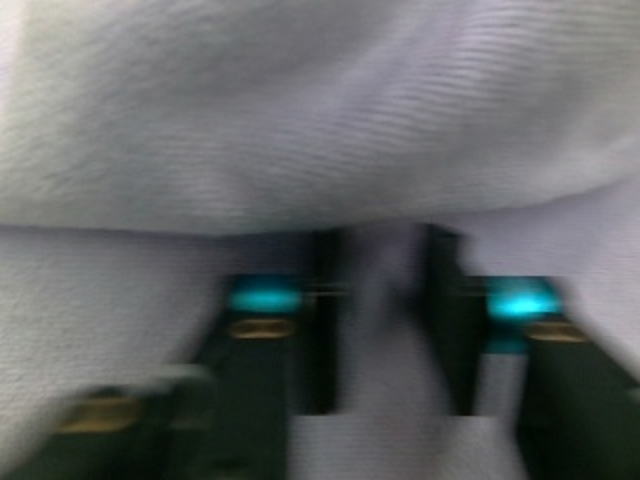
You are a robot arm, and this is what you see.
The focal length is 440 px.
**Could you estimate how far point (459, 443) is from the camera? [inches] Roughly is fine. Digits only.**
3

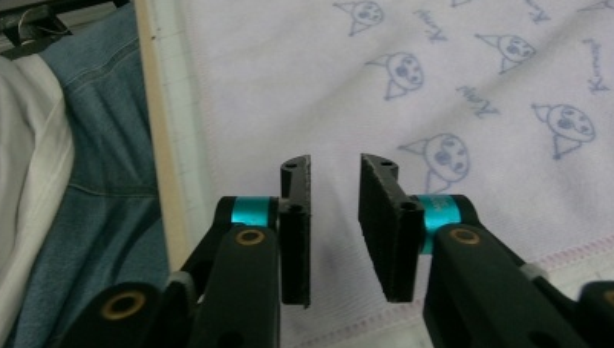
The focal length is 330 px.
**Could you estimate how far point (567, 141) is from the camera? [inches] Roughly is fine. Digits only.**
6

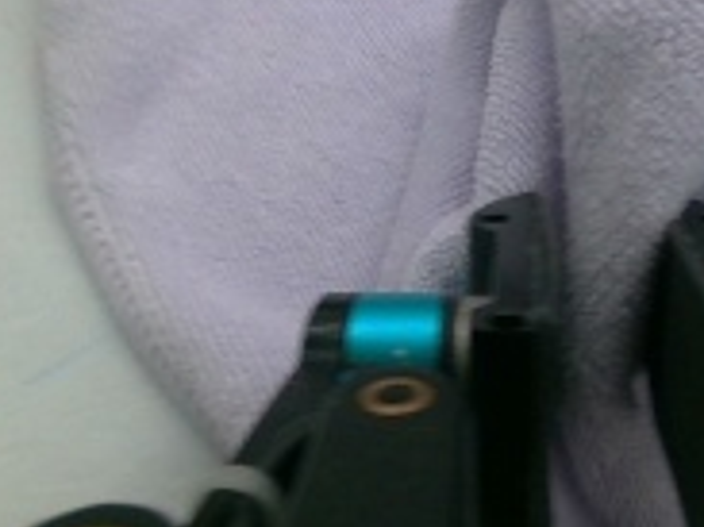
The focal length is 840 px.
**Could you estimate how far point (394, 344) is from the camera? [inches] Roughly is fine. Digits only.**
3

